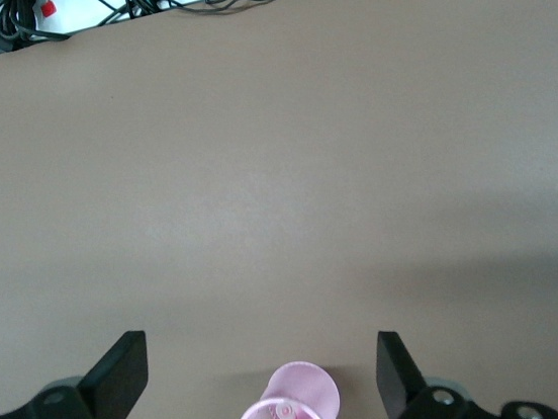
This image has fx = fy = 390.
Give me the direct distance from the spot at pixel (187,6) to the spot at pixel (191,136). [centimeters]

15.9

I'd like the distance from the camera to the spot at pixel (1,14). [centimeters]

50.9

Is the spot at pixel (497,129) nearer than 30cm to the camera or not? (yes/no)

No

